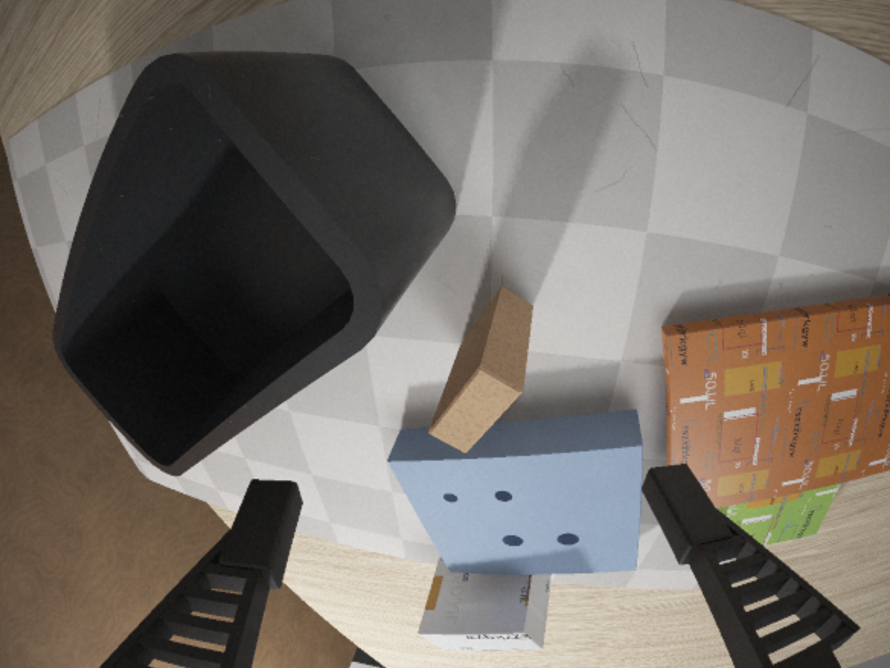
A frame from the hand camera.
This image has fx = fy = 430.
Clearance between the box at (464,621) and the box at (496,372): 15.7 centimetres
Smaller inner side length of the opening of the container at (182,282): 7.9 centimetres
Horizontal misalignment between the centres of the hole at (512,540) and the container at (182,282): 20.3 centimetres
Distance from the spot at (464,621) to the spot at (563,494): 12.8 centimetres
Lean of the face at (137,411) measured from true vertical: 0°
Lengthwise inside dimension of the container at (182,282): 15.9 centimetres
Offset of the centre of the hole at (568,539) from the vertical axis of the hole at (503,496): 5.2 centimetres
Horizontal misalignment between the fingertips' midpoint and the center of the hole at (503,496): 10.4 centimetres
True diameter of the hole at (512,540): 1.2 centimetres
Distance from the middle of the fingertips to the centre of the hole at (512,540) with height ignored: 14.6 centimetres
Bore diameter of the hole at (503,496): 0.9 centimetres
